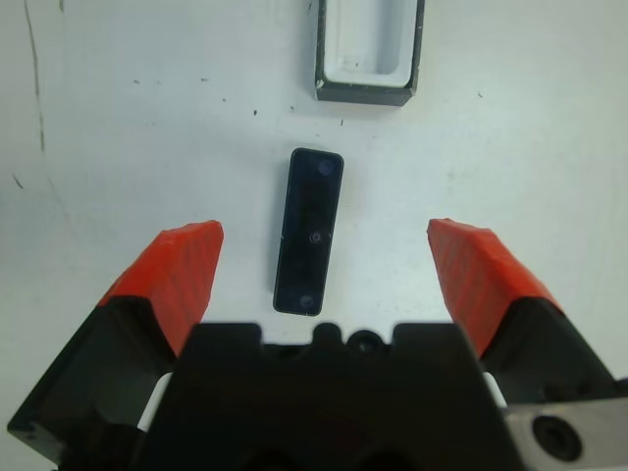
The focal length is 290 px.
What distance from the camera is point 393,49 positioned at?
13.7 cm

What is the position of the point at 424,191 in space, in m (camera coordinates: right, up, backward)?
(0.056, 0.035, -0.164)

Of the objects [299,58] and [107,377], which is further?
[299,58]

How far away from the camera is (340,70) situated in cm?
13.4

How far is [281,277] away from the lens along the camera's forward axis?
0.16 metres

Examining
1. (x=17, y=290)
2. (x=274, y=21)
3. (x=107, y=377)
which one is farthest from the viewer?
(x=17, y=290)

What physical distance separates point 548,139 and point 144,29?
221 mm

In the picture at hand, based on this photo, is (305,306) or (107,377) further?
(305,306)

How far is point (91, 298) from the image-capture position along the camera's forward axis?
17.1cm

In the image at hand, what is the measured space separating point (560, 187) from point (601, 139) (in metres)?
0.03

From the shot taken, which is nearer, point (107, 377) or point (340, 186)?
point (107, 377)

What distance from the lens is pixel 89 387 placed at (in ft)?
0.20

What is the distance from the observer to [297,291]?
0.16 meters

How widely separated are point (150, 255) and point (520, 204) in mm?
184

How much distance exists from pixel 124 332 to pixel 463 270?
0.10 m

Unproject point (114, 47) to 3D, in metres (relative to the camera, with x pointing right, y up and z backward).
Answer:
(-0.107, 0.106, -0.147)

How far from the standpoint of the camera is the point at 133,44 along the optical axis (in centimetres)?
14.7

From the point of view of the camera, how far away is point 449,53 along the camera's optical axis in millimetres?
151

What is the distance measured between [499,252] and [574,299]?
0.455ft

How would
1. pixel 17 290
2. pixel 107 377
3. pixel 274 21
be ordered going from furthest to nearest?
pixel 17 290 > pixel 274 21 > pixel 107 377

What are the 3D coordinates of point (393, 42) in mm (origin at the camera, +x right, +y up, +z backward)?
(33, 100, -138)

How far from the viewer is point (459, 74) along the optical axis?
0.501 ft

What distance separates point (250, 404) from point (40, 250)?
0.19 metres
